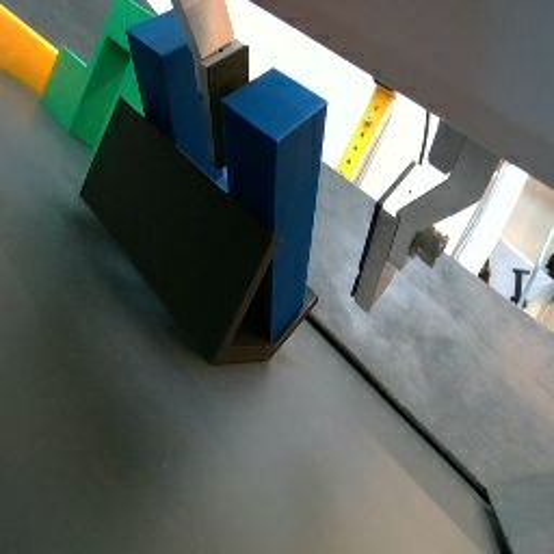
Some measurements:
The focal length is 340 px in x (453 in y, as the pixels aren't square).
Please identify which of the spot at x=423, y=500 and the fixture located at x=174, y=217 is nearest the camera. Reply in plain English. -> Of the spot at x=423, y=500 and the fixture located at x=174, y=217, the shallower in depth is the fixture located at x=174, y=217.
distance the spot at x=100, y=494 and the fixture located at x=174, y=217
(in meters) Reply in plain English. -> The spot at x=100, y=494 and the fixture located at x=174, y=217 sit about 0.109 meters from each other.
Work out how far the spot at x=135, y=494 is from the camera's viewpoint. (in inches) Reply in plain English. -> The camera is separated from the spot at x=135, y=494 by 2.9 inches.
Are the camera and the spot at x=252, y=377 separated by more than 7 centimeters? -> yes
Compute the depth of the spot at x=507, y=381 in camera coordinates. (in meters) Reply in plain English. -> Along the camera's viewing axis, the spot at x=507, y=381 is 0.346 meters out.
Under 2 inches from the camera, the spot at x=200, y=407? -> no
